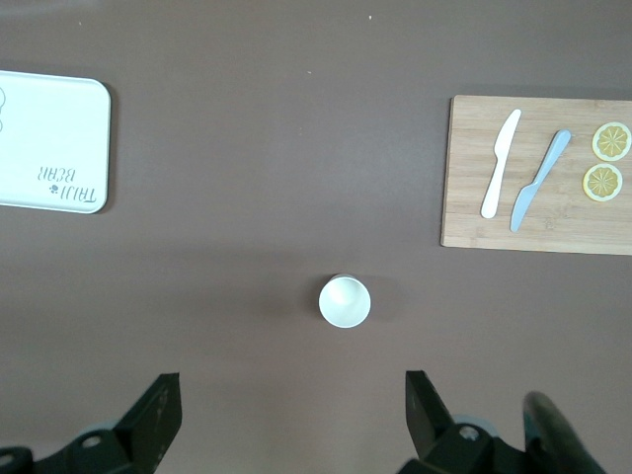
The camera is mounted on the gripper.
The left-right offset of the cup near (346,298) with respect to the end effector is 56 mm right.
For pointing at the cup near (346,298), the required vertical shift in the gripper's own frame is down.
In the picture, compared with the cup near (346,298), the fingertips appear lower.
